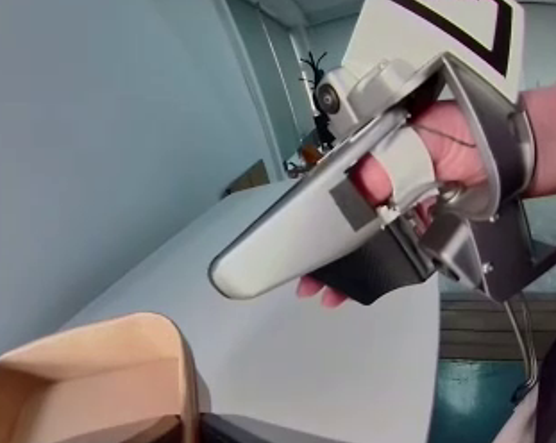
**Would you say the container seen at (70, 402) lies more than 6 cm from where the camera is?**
Yes

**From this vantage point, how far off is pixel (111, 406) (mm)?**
111 mm

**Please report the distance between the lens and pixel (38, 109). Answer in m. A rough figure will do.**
0.48 m

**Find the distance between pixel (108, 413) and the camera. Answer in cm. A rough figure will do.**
11 cm

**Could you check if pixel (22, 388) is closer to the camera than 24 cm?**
Yes

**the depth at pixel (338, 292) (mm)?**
155 mm

